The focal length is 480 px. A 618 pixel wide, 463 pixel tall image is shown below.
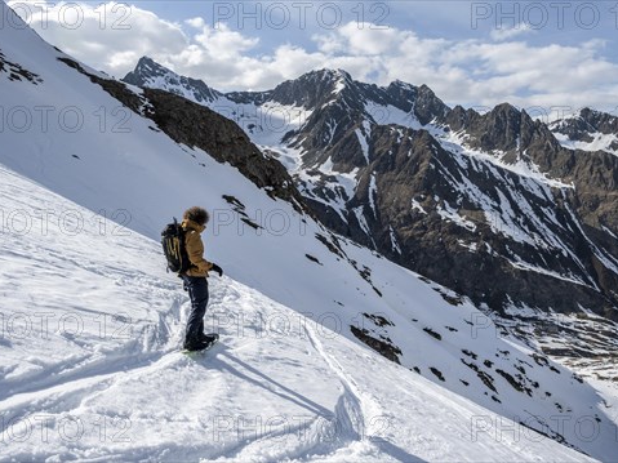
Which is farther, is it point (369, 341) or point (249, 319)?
point (369, 341)

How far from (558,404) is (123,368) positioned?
2238 inches

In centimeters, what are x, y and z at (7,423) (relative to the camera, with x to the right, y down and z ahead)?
(-381, 243, 630)

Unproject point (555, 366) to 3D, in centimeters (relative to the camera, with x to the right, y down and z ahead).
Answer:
(3471, 1909, 6529)

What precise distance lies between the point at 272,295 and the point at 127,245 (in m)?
9.69

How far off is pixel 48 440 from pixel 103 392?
1.43m

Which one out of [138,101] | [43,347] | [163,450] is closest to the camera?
[163,450]

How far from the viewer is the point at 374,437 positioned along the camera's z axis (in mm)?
8567

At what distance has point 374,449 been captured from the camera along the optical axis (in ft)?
26.4

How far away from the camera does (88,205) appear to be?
24.1 metres

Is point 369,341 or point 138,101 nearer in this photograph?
point 369,341

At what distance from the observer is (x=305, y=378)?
1064 centimetres

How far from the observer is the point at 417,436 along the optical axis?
9.13 m

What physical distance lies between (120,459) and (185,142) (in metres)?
46.9

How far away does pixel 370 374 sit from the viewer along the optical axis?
504 inches

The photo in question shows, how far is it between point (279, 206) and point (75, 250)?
123ft

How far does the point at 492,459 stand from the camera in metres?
9.27

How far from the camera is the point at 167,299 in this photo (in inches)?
515

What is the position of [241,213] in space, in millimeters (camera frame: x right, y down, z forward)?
(-5773, -1569, 41893)

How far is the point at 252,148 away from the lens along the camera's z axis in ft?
190

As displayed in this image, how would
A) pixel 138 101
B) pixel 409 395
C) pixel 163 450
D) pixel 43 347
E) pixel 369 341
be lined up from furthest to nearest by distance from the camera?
pixel 138 101, pixel 369 341, pixel 409 395, pixel 43 347, pixel 163 450

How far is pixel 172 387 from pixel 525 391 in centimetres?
5028

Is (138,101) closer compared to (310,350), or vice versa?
(310,350)
